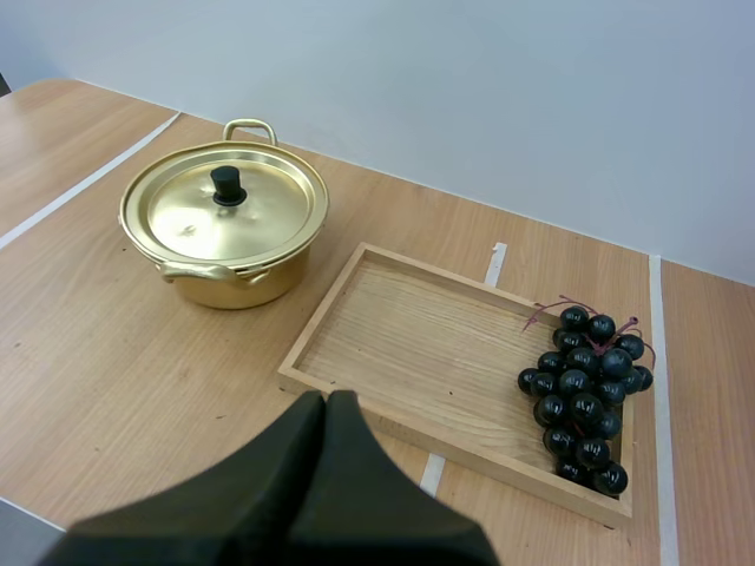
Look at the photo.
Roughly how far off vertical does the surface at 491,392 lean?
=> 90 deg.
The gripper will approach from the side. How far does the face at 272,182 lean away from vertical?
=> 75 deg.
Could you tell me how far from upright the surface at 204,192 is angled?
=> 81 deg.
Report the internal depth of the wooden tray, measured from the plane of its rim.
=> 16 mm.
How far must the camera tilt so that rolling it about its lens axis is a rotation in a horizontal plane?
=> 42 deg.
